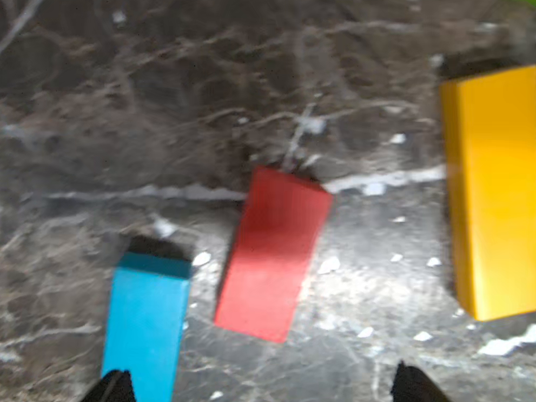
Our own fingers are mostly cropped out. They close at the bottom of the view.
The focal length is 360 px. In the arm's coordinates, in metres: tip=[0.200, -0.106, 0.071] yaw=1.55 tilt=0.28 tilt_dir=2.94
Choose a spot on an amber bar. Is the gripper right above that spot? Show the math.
Amber bar: at (494, 193)
Going straight down, the gripper lands at: (251, 292)
Gap right in the image ≈ 0.090 m
Gap up in the image ≈ 0.036 m
Image right, in the arm's axes = (cos(yaw), sin(yaw)) = (cos(1.55), sin(1.55)) = (0.021, 1.000)
Image up, in the arm's axes = (-sin(yaw), cos(yaw)) = (-1.000, 0.021)
Move = gap right * image right + gap up * image up = 0.090 * (0.021, 1.000) + 0.036 * (-1.000, 0.021) = (-0.034, 0.091) m
New position = tip + move = (0.200, -0.106) + (-0.034, 0.091) = (0.166, -0.015) m
Length of the move = sqrt((-0.034)^2 + 0.091^2) = 0.097 m
Lined up (within 0.02 m)? 0.097 >= 0.02, so no
